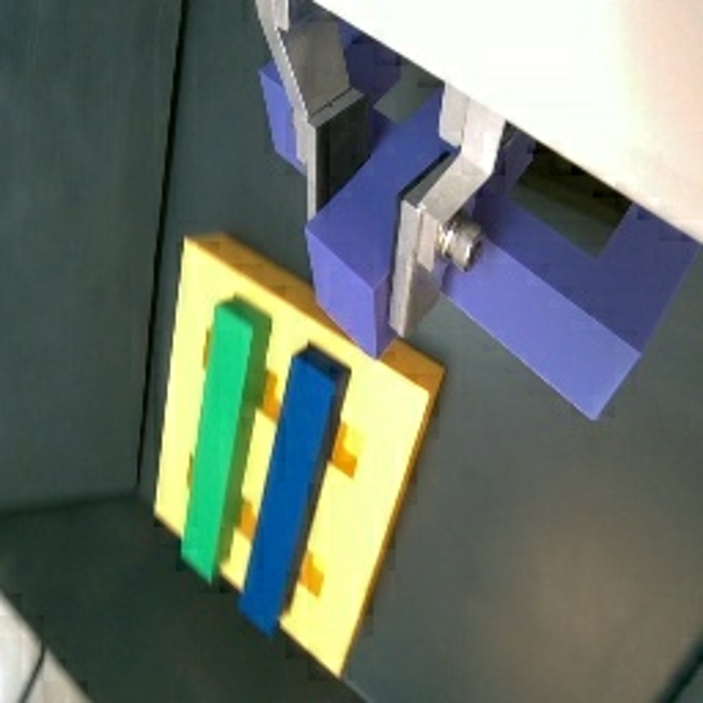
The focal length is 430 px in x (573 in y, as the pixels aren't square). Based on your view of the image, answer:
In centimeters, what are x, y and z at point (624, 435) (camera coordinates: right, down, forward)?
(20.2, 4.3, 30.5)

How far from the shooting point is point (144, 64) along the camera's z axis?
383 millimetres

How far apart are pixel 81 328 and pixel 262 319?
9.29 inches

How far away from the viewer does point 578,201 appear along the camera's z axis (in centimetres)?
27.0

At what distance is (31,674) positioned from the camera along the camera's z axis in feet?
1.39

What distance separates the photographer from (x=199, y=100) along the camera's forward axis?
400 millimetres

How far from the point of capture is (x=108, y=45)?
0.37 meters

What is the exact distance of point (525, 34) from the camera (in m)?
0.06

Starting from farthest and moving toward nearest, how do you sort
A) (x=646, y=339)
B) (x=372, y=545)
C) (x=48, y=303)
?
(x=48, y=303) → (x=372, y=545) → (x=646, y=339)

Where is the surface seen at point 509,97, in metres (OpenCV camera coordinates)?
(0.028, -0.032, 0.071)

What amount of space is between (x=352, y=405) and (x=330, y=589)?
13.5 centimetres

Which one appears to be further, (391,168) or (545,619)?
(545,619)

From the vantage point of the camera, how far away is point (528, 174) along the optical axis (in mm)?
280

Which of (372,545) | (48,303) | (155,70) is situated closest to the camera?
(372,545)

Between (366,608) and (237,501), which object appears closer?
(237,501)

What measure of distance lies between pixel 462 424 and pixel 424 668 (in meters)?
0.20

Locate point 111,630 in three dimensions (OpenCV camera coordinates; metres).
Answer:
(-0.243, 0.217, 0.446)

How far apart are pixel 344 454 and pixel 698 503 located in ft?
0.84

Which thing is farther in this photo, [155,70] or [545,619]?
[155,70]

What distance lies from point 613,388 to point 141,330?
46.1 centimetres

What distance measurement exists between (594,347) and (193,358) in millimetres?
338

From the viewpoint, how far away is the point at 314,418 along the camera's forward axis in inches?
12.46

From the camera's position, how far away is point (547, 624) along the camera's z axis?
356mm
